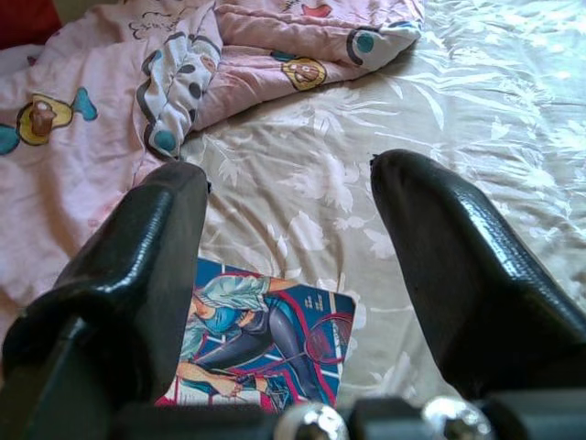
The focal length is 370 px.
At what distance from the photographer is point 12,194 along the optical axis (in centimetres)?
38.5

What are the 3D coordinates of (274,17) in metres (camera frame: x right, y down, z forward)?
(-0.029, -0.309, 0.567)

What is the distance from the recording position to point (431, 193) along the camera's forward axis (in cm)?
7.0

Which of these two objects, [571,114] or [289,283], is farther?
[571,114]

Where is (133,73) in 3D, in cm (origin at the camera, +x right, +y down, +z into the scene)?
(-21.0, -18.9, 48.3)

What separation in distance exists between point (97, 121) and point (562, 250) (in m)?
0.543

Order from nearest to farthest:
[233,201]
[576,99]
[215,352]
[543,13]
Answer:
[215,352], [233,201], [576,99], [543,13]

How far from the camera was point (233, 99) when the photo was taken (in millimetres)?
504

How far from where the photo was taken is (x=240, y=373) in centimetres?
31.4

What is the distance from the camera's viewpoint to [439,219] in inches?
2.65

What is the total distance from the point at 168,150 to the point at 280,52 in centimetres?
24.5

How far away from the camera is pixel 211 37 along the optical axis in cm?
52.9

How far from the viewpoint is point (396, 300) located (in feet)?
1.191

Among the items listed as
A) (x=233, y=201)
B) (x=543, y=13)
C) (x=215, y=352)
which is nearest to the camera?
(x=215, y=352)

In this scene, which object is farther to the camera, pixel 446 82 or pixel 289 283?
pixel 446 82

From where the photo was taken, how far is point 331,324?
0.336 m

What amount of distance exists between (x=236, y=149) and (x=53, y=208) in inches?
8.61

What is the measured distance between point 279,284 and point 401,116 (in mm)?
315

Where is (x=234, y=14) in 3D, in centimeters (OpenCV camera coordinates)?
(-9.1, -32.0, 57.6)

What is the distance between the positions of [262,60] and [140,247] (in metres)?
0.544

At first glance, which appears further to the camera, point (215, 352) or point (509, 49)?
point (509, 49)

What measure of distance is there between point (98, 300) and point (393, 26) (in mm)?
665

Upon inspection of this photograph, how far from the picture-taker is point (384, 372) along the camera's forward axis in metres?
0.324
